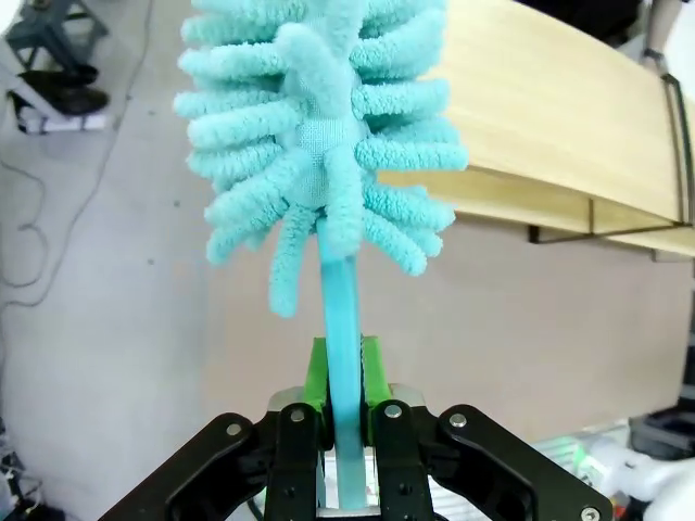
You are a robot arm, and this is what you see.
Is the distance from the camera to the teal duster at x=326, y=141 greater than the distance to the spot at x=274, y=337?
nope
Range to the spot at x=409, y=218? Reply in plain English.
The spot at x=409, y=218 sits about 106 mm away.
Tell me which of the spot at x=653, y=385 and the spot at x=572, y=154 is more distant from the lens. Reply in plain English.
The spot at x=653, y=385.
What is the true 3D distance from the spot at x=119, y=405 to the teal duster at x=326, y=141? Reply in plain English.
Best guess: 1641 mm.
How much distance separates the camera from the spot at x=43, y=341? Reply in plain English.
I'd say 1259 mm.
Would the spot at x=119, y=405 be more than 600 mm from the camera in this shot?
yep
